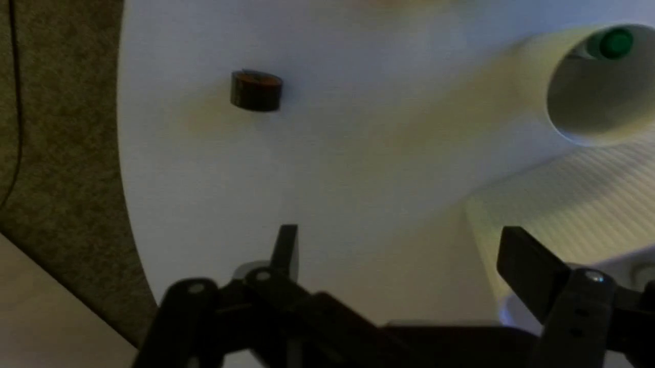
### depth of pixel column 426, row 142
Approximately 391 millimetres.

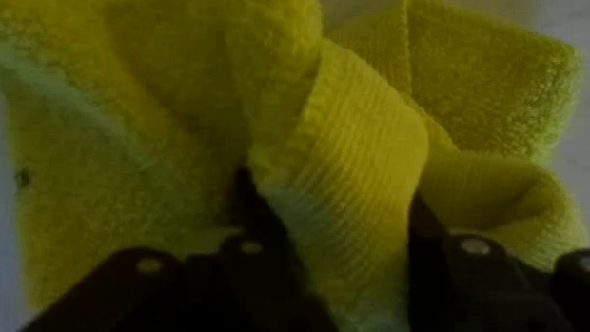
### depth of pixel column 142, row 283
Approximately 113 millimetres.

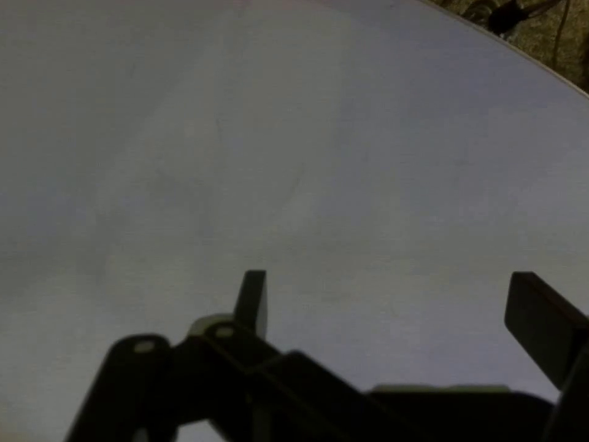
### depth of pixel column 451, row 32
Approximately 249 millimetres.

